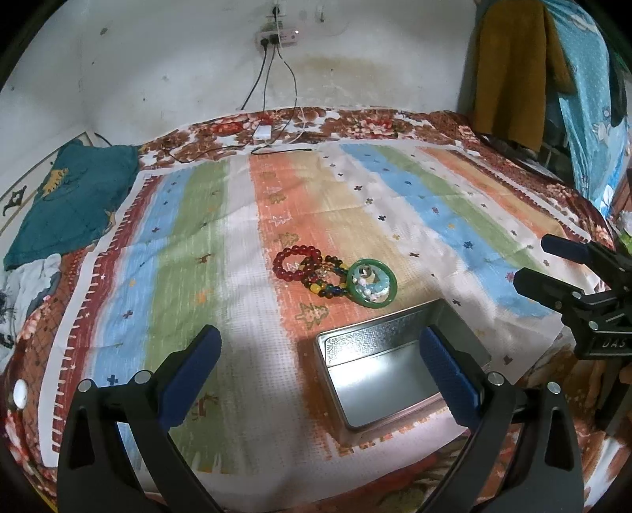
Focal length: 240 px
d(the surface at [288, 114], the surface at [271, 357]) = 101.8 cm
distance from the surface at [158, 152] to the surface at [435, 417] = 110.1 cm
the surface at [402, 421] depth (from camera) = 16.8 cm
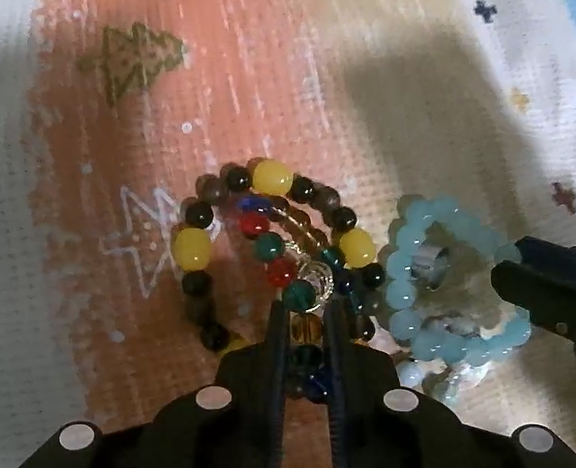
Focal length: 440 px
d(the surface at [78, 1], the surface at [381, 339]) = 18.5 cm
distance from the surface at [192, 186] to the surface at [238, 286] = 3.8 cm
the surface at [356, 249] depth (from camera) = 16.0 cm
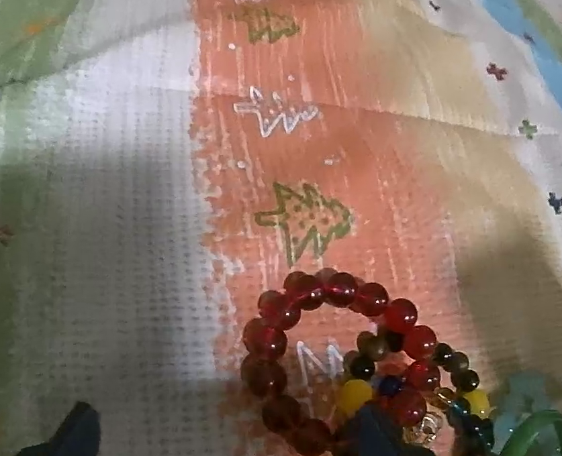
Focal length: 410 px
d(the surface at [358, 188], the surface at [210, 81]) = 9.2 cm
distance from the surface at [170, 400] to the surface at [389, 208] = 12.8 cm
the surface at [447, 347] depth (from camera) = 16.0 cm
